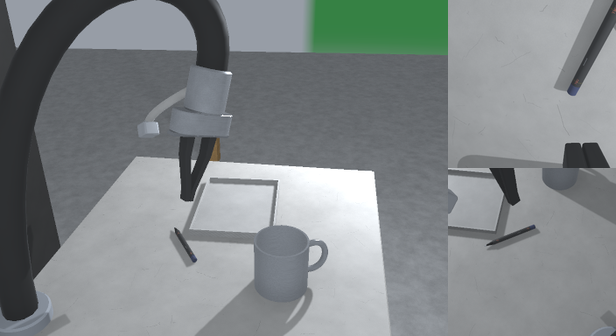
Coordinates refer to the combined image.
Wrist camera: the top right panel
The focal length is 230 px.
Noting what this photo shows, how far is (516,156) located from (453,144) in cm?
10.0

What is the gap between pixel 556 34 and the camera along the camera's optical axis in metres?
0.205

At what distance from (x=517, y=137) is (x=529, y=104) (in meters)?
0.059

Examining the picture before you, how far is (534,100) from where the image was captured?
0.824 feet

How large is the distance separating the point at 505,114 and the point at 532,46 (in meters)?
0.099

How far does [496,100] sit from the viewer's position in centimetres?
26.7

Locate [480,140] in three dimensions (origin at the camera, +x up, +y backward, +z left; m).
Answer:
(-0.078, -0.315, 0.072)

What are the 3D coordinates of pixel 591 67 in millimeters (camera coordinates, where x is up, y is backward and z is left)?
(15, -213, -54)

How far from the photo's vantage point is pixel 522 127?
0.915 ft

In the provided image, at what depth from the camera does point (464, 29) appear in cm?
22.9

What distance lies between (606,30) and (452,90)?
0.189 meters

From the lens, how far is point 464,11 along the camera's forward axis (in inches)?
8.60

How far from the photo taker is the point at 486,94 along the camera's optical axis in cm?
26.7

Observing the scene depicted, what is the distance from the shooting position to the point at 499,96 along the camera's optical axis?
263mm
